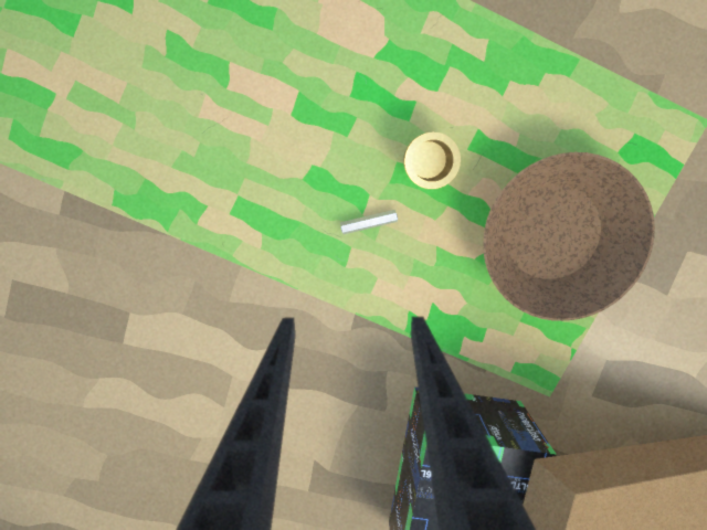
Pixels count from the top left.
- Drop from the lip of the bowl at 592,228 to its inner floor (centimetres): 2.8 centimeters
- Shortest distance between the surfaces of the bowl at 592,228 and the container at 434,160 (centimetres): 3.2 centimeters
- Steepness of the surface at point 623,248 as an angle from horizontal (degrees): 51 deg
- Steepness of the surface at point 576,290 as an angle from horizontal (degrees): 50 deg
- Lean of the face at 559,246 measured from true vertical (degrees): 90 deg
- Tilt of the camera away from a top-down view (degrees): 13 deg
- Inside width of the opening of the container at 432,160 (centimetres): 2.8 centimeters
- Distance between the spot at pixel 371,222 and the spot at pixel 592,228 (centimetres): 16.6 centimeters
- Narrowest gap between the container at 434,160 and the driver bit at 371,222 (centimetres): 2.5 centimeters
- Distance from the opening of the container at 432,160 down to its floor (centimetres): 2.2 centimeters
